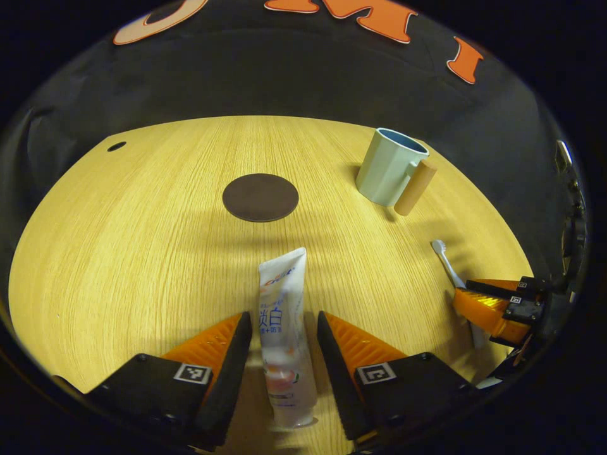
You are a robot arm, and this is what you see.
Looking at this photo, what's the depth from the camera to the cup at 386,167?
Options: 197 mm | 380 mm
197 mm
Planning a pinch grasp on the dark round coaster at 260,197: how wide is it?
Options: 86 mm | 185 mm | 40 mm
86 mm
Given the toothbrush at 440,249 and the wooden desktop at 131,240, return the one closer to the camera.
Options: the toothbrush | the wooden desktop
the wooden desktop
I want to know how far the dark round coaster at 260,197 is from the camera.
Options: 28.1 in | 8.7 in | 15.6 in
8.7 in
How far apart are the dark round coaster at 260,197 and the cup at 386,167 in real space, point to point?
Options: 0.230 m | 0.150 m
0.150 m
